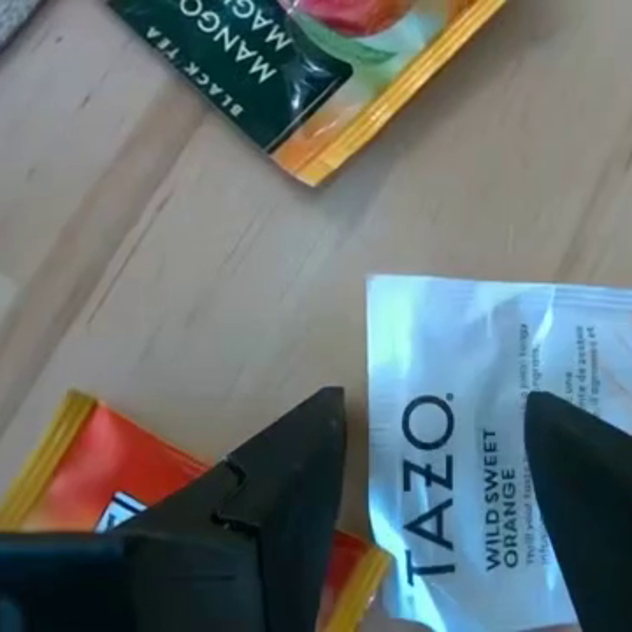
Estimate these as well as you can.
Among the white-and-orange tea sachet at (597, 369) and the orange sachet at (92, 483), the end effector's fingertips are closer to the white-and-orange tea sachet.
